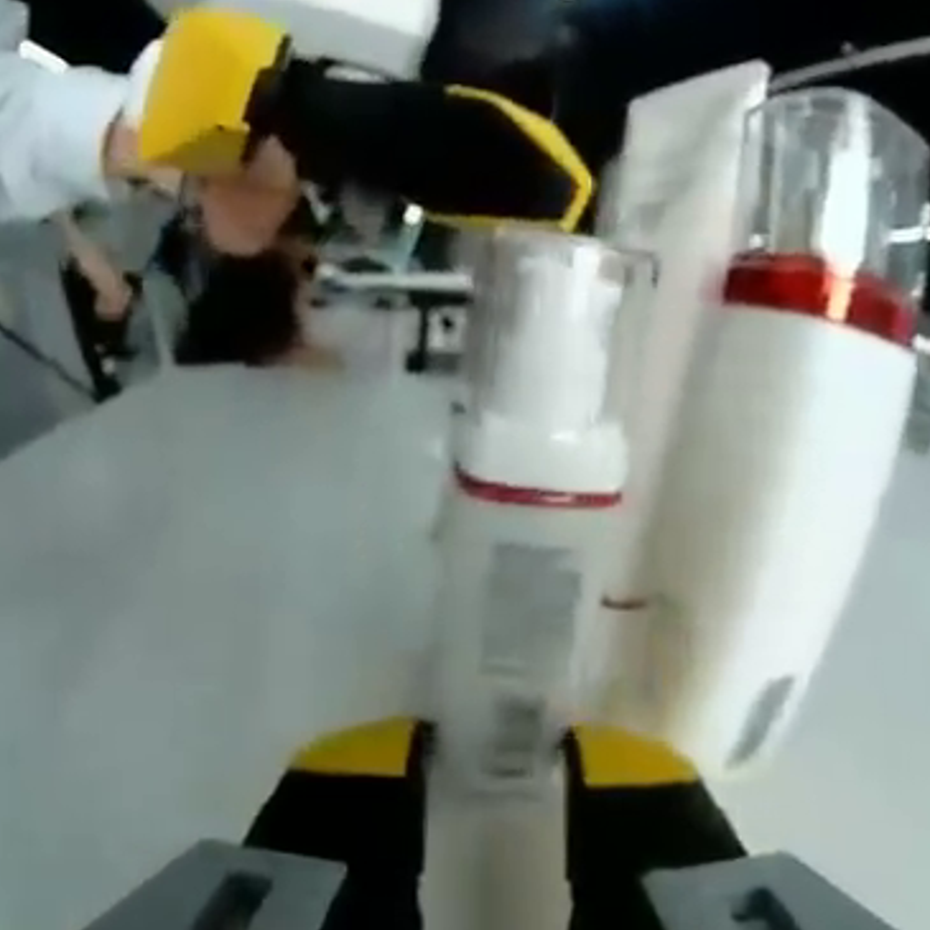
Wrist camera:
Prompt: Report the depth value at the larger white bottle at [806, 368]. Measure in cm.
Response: About 8.6 cm

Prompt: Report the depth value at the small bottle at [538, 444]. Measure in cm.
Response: About 7.9 cm

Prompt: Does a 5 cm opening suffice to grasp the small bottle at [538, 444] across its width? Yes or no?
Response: Yes

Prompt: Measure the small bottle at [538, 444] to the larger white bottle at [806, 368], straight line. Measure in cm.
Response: About 5.2 cm

